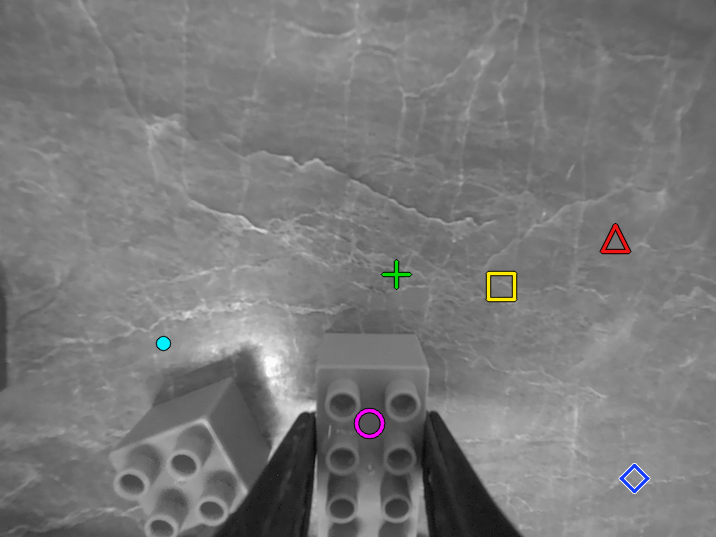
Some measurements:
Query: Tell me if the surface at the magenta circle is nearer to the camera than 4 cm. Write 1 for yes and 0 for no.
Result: 0
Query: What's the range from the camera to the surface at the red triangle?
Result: Approximately 9.3 cm
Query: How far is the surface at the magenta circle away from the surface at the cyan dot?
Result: Approximately 7.1 cm
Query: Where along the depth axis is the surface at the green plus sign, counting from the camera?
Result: Approximately 9.5 cm
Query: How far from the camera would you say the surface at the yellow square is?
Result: Approximately 9.6 cm
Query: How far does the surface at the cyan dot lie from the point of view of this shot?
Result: Approximately 10.0 cm
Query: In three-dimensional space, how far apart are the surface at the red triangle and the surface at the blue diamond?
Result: Approximately 9.1 cm
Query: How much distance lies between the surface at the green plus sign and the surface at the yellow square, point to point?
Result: Approximately 3.4 cm
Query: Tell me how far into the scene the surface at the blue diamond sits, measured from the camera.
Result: Approximately 11.5 cm
